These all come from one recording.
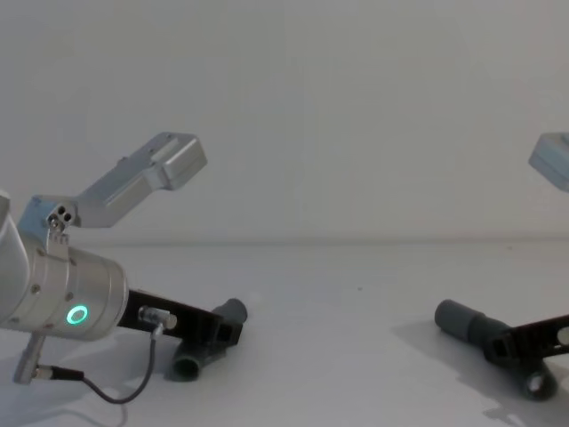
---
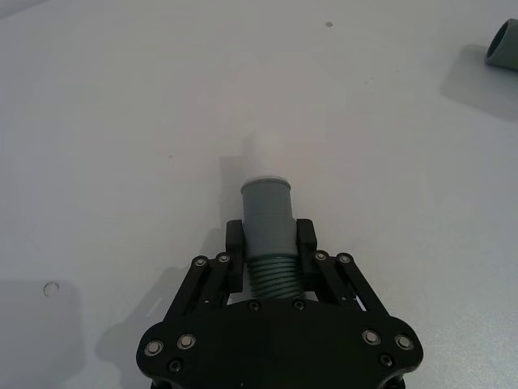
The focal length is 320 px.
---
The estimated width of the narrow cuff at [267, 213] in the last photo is 24 mm.
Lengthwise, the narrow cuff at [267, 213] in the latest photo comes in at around 39 mm.
